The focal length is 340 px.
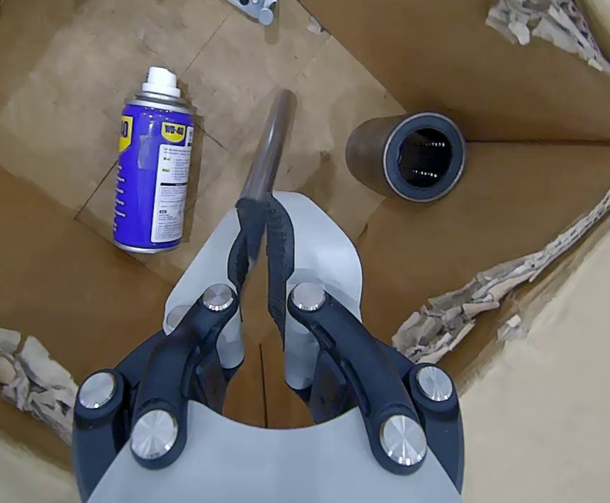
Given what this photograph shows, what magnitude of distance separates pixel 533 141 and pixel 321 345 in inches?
6.54

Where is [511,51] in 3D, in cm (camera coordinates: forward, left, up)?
(12.6, -8.2, 7.8)

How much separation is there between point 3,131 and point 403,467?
29.4cm

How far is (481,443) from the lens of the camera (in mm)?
144

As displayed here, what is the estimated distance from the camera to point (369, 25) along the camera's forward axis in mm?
180

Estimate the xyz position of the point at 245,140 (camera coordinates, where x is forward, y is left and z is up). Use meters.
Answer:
(0.242, 0.047, 0.080)

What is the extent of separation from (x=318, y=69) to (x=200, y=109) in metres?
0.090

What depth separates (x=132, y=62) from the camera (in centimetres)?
21.2

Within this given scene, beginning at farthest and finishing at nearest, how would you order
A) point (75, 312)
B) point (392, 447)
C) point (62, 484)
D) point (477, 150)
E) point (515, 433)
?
point (477, 150), point (75, 312), point (515, 433), point (62, 484), point (392, 447)

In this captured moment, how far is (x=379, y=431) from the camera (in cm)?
7.1

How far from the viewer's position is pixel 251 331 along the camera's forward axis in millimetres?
288

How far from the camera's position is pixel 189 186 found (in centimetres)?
24.6

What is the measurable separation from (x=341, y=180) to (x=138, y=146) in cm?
14.4

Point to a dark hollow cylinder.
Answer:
(406, 156)

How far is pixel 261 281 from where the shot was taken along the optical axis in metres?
0.276

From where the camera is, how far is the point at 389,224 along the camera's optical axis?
9.59 inches

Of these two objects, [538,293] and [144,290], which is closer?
[538,293]

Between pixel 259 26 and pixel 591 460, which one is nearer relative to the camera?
pixel 591 460

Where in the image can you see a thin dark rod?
[272,146]
